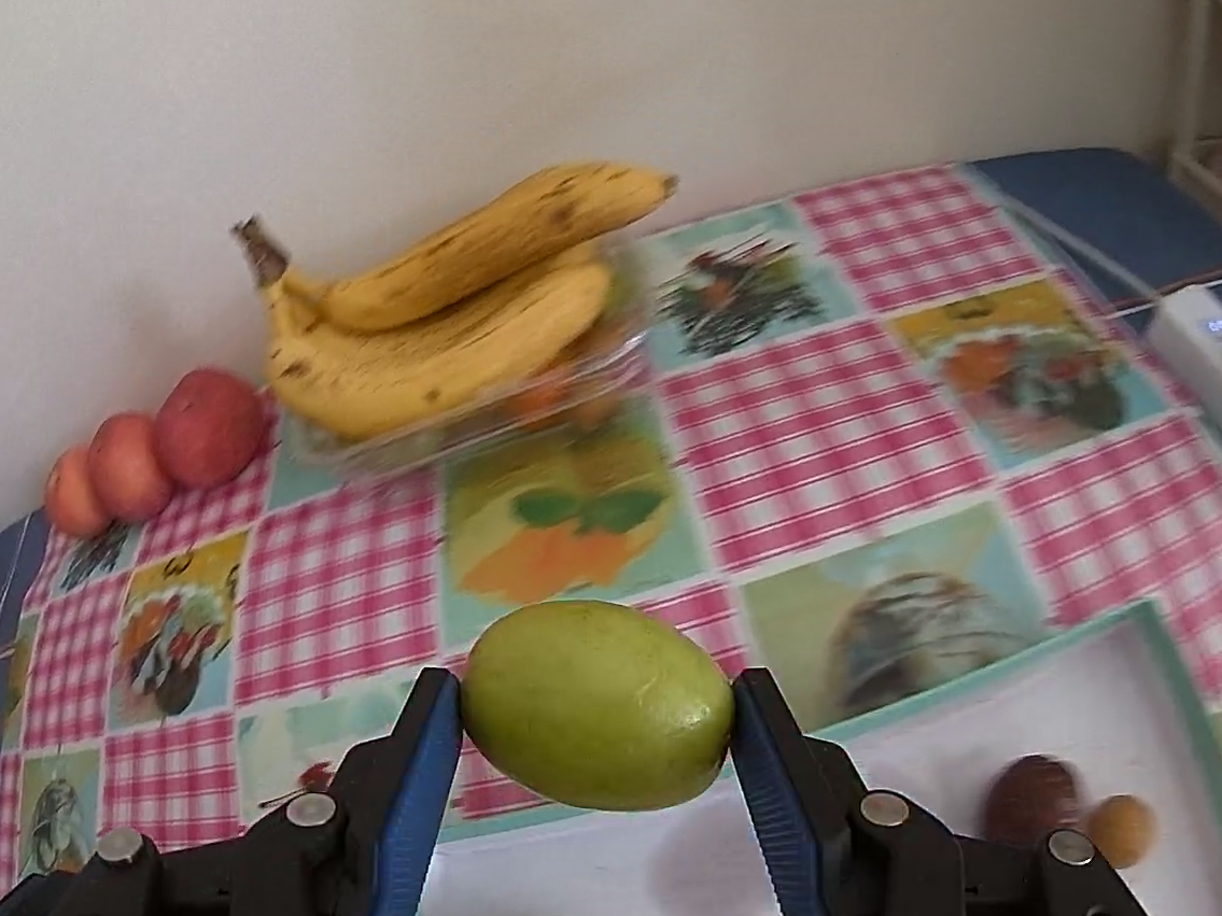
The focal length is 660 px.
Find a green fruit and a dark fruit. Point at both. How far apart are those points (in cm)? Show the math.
Green fruit: pixel (598, 703), depth ≈ 10.6 cm
Dark fruit: pixel (1031, 797), depth ≈ 15.6 cm
Gap in the image plane ≈ 14.5 cm
Depth gap = 15.6 − 10.6 = 5.0 cm
Distance = √(gap in the image plane² + depth gap²) = √(14.5² + 5.0²) = 15.3 cm
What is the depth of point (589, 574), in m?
0.273
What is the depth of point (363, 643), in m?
0.287
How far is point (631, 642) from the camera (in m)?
0.111
